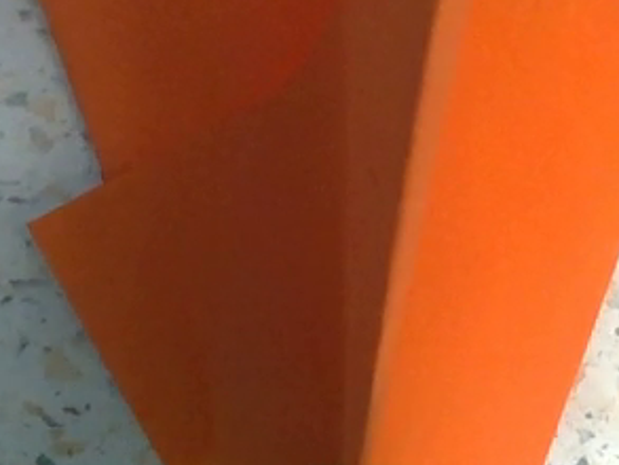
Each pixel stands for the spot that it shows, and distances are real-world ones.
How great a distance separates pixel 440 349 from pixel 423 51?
0.038 m

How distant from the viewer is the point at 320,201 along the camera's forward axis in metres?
0.104

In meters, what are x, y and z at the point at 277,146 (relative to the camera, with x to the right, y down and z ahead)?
(-0.004, -0.011, 0.103)

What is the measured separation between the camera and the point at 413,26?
4.14 inches

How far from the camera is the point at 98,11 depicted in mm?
100

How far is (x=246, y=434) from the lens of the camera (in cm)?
10.2

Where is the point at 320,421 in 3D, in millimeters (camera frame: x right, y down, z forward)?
(1, 24, 103)

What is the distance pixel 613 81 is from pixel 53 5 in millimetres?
75

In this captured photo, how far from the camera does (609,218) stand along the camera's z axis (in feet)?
0.373

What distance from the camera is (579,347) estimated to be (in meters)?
0.113

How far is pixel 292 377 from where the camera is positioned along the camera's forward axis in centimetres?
10.2

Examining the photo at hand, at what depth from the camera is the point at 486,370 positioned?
108 millimetres

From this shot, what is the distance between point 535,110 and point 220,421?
0.190 feet

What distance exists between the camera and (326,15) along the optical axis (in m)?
0.104

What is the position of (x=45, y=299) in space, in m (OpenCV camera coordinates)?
(-0.031, 0.008, 0.099)

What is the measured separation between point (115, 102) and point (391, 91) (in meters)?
0.034

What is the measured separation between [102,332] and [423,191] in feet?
0.143

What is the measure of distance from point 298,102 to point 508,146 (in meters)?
0.029
